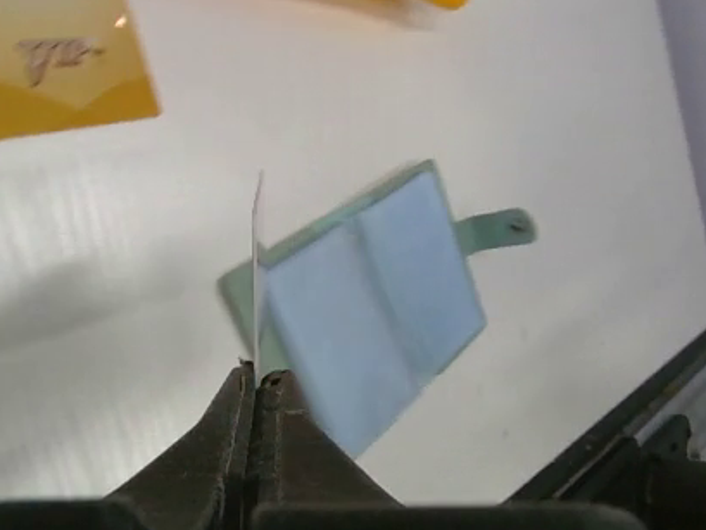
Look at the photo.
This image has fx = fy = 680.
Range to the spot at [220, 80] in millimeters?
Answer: 292
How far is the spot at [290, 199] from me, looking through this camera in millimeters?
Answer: 311
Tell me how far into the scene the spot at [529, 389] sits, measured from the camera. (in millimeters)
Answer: 437
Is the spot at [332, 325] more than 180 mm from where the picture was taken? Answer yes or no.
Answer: yes
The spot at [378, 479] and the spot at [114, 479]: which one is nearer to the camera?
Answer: spot at [114, 479]
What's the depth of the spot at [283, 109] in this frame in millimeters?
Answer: 317
